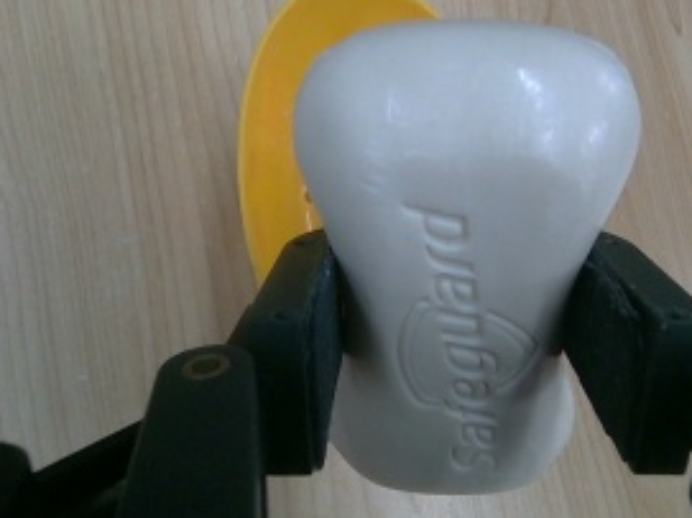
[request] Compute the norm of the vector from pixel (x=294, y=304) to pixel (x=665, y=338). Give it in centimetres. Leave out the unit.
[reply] 4.7
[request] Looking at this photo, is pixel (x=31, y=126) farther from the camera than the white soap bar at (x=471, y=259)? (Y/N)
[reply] Y
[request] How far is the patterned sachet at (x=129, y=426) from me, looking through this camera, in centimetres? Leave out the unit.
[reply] not found
